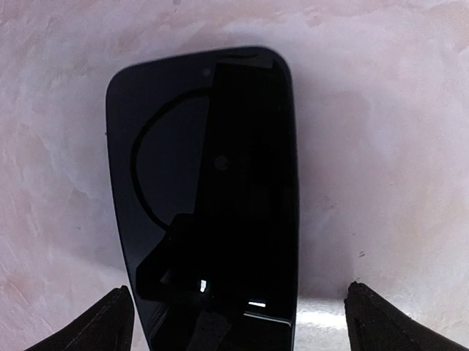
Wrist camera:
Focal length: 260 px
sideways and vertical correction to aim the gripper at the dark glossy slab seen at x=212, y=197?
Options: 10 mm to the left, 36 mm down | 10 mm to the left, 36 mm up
10 mm to the left, 36 mm up
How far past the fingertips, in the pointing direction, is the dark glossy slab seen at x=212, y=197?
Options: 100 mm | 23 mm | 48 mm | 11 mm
23 mm
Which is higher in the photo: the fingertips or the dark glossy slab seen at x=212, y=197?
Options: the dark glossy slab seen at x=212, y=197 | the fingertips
the dark glossy slab seen at x=212, y=197
